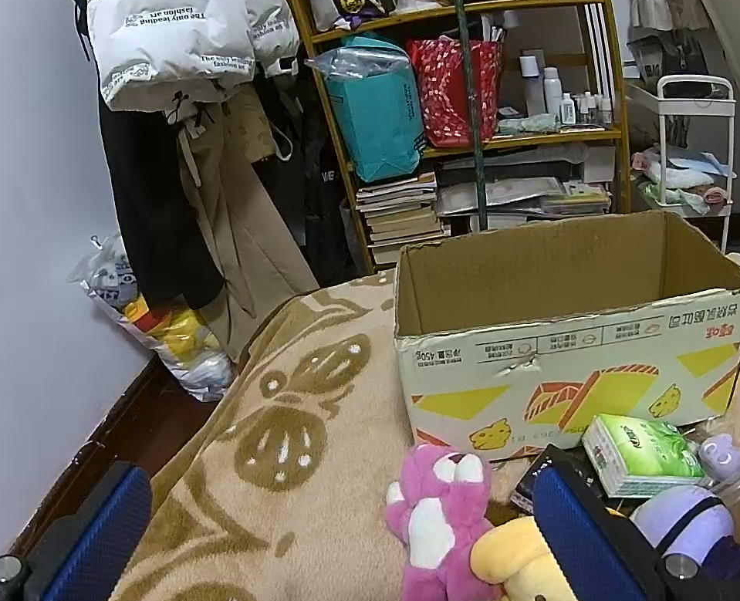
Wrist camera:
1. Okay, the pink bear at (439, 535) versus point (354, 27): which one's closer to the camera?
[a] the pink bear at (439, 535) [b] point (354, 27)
[a]
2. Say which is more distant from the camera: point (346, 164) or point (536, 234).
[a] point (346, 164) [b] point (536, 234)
[a]
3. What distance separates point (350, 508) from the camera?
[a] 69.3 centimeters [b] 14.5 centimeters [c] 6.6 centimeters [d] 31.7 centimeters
[d]
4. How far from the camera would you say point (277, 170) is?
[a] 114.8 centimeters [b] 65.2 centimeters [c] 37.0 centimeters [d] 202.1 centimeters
[a]
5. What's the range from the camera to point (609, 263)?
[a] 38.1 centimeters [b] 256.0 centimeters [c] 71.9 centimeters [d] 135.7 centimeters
[a]
